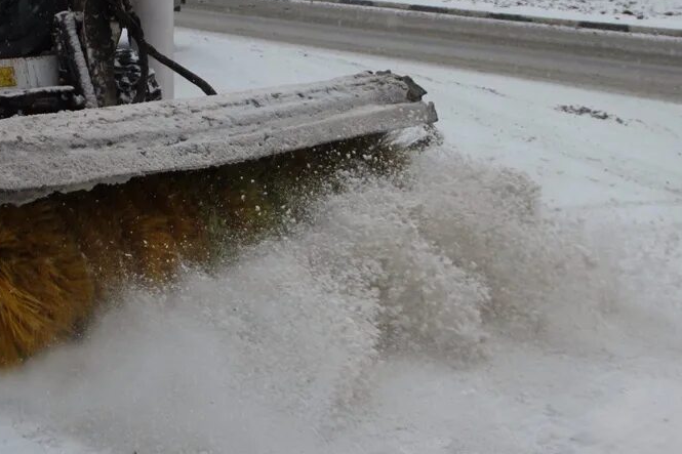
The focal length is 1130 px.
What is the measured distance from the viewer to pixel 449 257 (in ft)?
17.5

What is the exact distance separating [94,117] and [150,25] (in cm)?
373

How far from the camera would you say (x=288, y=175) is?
5.49 m

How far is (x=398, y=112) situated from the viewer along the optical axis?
227 inches

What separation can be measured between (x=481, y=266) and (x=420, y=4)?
19.8m

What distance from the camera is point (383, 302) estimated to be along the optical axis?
5.03 meters

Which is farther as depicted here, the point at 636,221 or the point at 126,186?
the point at 636,221

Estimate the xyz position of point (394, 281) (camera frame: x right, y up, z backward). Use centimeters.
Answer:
(23, -24, -503)

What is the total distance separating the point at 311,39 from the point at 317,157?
11.6m

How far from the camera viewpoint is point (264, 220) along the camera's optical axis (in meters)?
5.27

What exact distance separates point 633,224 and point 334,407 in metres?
3.50

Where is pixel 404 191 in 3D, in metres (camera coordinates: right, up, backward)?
(0.31, 0.18, -5.52)

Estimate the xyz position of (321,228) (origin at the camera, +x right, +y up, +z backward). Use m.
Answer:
(-0.09, 0.00, -5.13)

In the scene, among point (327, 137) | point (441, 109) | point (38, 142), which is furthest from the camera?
point (441, 109)

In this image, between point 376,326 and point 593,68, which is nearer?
point 376,326

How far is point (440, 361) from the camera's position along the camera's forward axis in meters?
4.97

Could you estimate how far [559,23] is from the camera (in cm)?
2156

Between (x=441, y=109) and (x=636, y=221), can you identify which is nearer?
(x=636, y=221)

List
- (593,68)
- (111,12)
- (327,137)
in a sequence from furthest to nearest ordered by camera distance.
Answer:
1. (593,68)
2. (111,12)
3. (327,137)

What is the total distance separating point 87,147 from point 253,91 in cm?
119

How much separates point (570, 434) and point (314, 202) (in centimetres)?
161

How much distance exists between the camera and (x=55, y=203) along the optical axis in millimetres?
4676

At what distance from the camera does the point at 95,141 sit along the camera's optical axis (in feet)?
15.0
